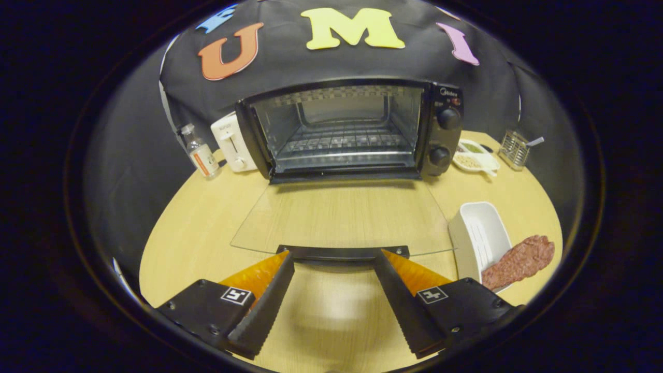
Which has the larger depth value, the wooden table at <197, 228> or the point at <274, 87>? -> The point at <274, 87>.
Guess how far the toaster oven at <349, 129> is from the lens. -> Around 413 mm.
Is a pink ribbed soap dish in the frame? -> No.
